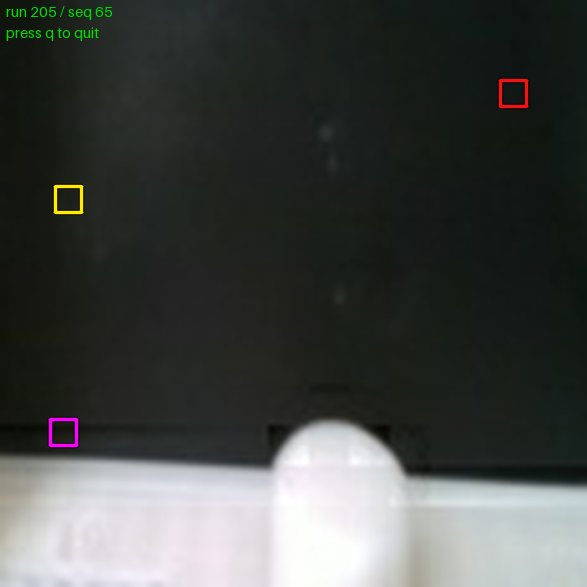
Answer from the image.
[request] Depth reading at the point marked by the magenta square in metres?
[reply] 0.132m
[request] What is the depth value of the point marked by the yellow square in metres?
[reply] 0.122m
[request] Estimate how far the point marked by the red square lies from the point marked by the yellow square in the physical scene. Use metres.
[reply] 0.067m
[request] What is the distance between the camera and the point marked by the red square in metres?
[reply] 0.120m
